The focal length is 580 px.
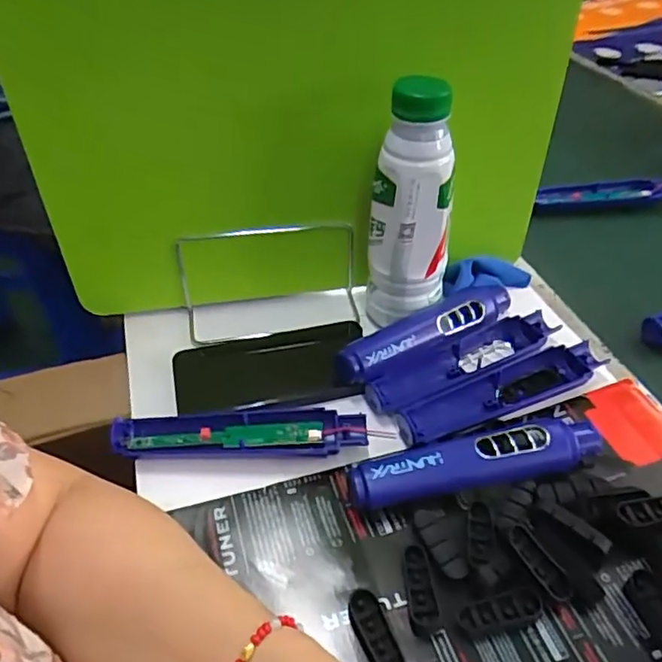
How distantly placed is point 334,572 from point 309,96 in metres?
0.295

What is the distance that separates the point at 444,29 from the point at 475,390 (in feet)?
0.820

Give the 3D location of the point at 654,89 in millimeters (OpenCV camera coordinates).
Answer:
(518, -385, 934)

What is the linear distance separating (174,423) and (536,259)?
0.425 m

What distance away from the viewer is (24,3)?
1.097 ft

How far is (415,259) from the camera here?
1.473 ft

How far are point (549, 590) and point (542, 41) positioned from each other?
0.339 meters

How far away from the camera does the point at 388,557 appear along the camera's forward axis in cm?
35.7

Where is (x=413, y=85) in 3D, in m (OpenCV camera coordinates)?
(0.054, -0.160, 0.381)

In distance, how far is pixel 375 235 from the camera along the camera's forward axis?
0.458 metres

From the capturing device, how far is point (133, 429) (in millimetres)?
413

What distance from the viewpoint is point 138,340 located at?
48.4 cm

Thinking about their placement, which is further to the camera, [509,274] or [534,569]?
[509,274]

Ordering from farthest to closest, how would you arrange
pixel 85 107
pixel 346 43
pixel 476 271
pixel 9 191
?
pixel 9 191 > pixel 476 271 > pixel 85 107 > pixel 346 43

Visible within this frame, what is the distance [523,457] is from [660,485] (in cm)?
9.3

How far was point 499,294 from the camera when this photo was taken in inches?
20.36

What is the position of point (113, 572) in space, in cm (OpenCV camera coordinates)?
(-10.6, 11.8, 28.5)

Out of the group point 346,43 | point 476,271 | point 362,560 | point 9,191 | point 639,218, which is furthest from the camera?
point 9,191

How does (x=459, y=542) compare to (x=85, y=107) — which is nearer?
(x=459, y=542)

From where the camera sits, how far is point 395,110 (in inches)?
15.55

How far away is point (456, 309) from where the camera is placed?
1.591 ft

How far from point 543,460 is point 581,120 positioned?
72.3 cm

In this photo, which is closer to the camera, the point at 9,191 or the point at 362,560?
the point at 362,560
